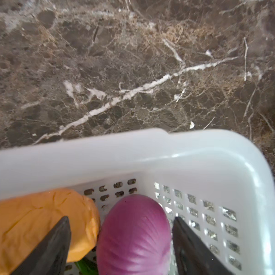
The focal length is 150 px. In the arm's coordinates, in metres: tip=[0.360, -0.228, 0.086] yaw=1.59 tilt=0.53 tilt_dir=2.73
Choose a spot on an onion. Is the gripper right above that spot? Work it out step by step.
Onion: pixel (134, 238)
Spot straight below the gripper: (102, 188)
Offset right in the image ~ 0.015 m
Offset up in the image ~ -0.016 m
Image right, in the arm's axes = (cos(yaw), sin(yaw)) = (cos(1.59), sin(1.59)) = (-0.019, 1.000)
Image up, in the arm's axes = (-sin(yaw), cos(yaw)) = (-1.000, -0.019)
Move = offset right * image right + offset up * image up = 0.015 * (-0.019, 1.000) + (-0.016) * (-1.000, -0.019) = (0.016, 0.015) m
New position = tip + move = (0.360, -0.228) + (0.016, 0.015) = (0.376, -0.213) m
Distance to move = sqrt(0.016**2 + 0.015**2) = 0.022 m
Lined up (within 0.02 m)? 0.022 >= 0.02, so no
